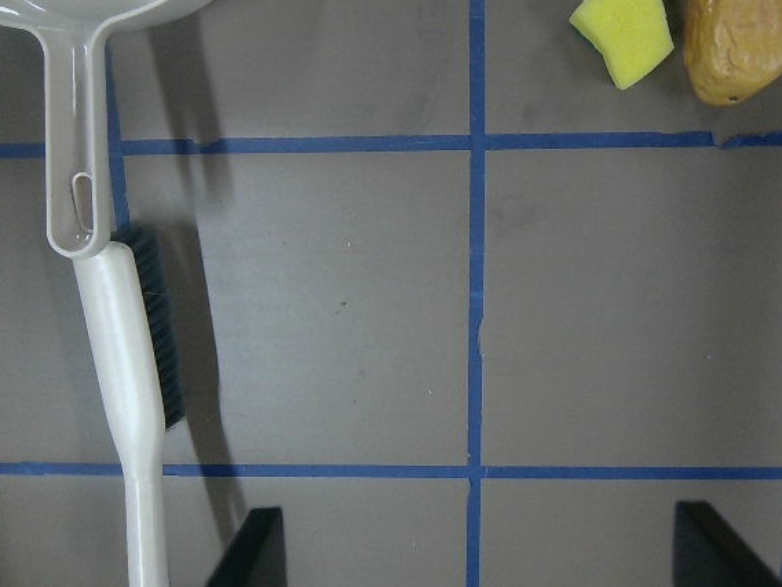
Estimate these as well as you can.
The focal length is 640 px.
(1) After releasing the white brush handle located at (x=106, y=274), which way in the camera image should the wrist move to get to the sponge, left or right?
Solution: right
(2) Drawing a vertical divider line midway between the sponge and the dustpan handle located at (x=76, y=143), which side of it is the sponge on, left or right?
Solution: right
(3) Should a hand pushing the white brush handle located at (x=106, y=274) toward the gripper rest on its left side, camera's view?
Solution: yes
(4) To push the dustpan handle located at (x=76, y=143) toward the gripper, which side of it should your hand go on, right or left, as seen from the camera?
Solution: left
